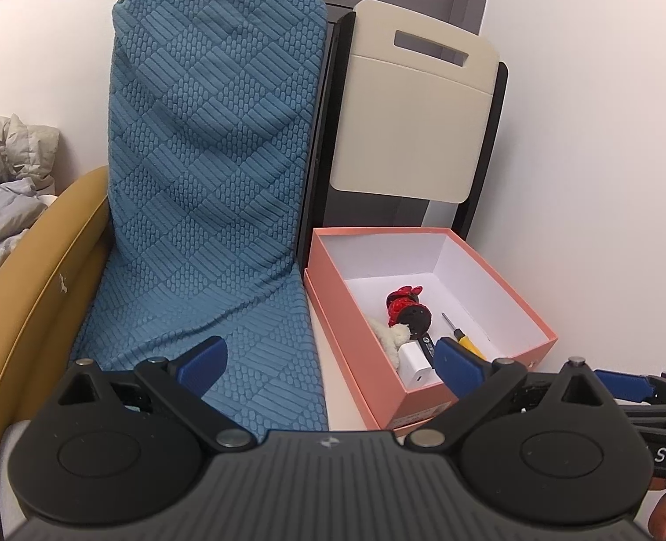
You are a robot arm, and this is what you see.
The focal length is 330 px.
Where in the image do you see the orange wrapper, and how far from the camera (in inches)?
I can't tell, because I don't see any orange wrapper.
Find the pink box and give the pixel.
(424,397)
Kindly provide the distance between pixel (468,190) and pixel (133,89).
Approx. 25.9 in.
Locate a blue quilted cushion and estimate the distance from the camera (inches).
(209,199), 20.8 in
